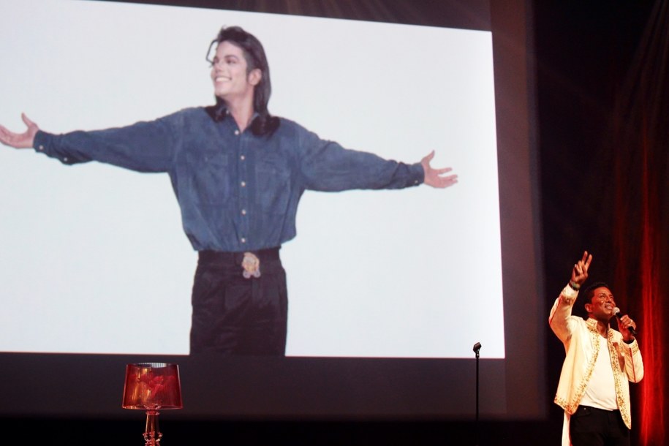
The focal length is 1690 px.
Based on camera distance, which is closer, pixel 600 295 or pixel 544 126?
pixel 600 295

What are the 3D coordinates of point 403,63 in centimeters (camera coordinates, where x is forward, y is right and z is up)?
(1092, 44, 103)

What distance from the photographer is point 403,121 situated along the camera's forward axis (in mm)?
10805

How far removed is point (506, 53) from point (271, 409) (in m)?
3.00

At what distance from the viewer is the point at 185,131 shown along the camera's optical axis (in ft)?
34.0

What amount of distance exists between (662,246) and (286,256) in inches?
105

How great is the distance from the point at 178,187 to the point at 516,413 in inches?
100

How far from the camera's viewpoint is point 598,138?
11.5 metres

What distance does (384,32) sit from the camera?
1095 centimetres

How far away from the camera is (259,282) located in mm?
10234

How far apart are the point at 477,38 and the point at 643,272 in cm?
192

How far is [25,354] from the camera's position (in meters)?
9.77

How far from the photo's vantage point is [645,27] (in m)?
11.8

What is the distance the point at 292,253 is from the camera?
10344 mm

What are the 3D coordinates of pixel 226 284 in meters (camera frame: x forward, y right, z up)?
(10.16, -0.65, -0.37)

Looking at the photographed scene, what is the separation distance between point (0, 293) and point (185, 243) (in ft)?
3.77

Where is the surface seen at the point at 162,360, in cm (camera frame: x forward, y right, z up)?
(992, -101, -81)

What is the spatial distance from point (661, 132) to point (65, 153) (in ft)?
13.4

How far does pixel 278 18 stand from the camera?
1078 cm

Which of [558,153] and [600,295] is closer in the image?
[600,295]
